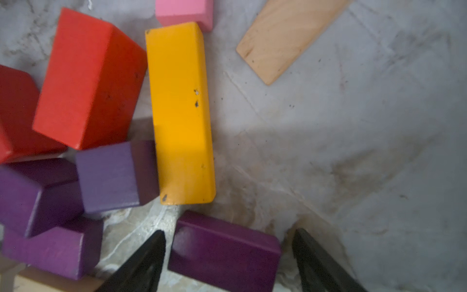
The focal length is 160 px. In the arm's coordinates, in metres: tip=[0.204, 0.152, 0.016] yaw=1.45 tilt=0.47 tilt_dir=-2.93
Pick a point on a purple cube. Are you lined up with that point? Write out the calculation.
Purple cube: pixel (226, 254)
Spot straight below the gripper: (231, 238)
Gap right in the image ≈ -0.002 m
Gap up in the image ≈ -0.004 m
Image right, in the arm's axes = (cos(yaw), sin(yaw)) = (cos(1.45), sin(1.45)) = (0.121, 0.993)
Image up, in the arm's axes = (-sin(yaw), cos(yaw)) = (-0.993, 0.121)
Move = gap right × image right + gap up × image up = -0.002 × (0.121, 0.993) + (-0.004) × (-0.993, 0.121) = (0.004, -0.002) m
New position = tip + move = (0.204, 0.152) + (0.004, -0.002) = (0.208, 0.150) m
Length of the move = √(0.004² + (-0.002)²) = 0.004 m
Lined up (within 0.02 m)? 0.004 < 0.02, so yes
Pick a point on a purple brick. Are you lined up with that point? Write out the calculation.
Purple brick: pixel (117, 169)
Spot straight below the gripper: (231, 238)
Gap right in the image ≈ -0.051 m
Gap up in the image ≈ 0.039 m
Image right, in the arm's axes = (cos(yaw), sin(yaw)) = (cos(1.45), sin(1.45)) = (0.121, 0.993)
Image up, in the arm's axes = (-sin(yaw), cos(yaw)) = (-0.993, 0.121)
Move = gap right × image right + gap up × image up = -0.051 × (0.121, 0.993) + 0.039 × (-0.993, 0.121) = (-0.045, -0.046) m
New position = tip + move = (0.204, 0.152) + (-0.045, -0.046) = (0.159, 0.106) m
Length of the move = √((-0.045)² + (-0.046)²) = 0.064 m
Lined up (within 0.02 m)? 0.064 ≥ 0.02, so no
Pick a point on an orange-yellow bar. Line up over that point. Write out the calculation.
Orange-yellow bar: pixel (175, 43)
Spot straight below the gripper: (231, 238)
Gap right in the image ≈ -0.028 m
Gap up in the image ≈ 0.100 m
Image right, in the arm's axes = (cos(yaw), sin(yaw)) = (cos(1.45), sin(1.45)) = (0.121, 0.993)
Image up, in the arm's axes = (-sin(yaw), cos(yaw)) = (-0.993, 0.121)
Move = gap right × image right + gap up × image up = -0.028 × (0.121, 0.993) + 0.100 × (-0.993, 0.121) = (-0.103, -0.016) m
New position = tip + move = (0.204, 0.152) + (-0.103, -0.016) = (0.101, 0.136) m
Length of the move = √((-0.103)² + (-0.016)²) = 0.104 m
Lined up before the move (within 0.02 m)? 0.104 ≥ 0.02, so no
